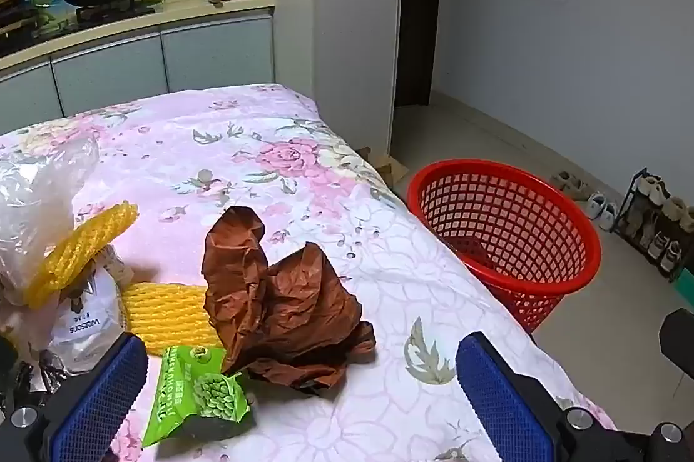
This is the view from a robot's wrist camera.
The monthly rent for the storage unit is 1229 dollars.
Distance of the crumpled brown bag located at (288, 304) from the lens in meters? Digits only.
0.158

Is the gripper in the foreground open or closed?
The gripper is open.

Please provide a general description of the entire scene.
A surface covered with a floral cloth holds a crumpled brown item, a green packet, yellow netting and some plastic packaging. A perforated basket stands on the floor beside it, and several shoes are arranged near the wall. A counter with pale cabinet doors is visible in the background.

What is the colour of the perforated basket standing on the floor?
Bright red

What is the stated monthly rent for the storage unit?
1229 dollars

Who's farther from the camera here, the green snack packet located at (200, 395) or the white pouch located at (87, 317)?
white pouch

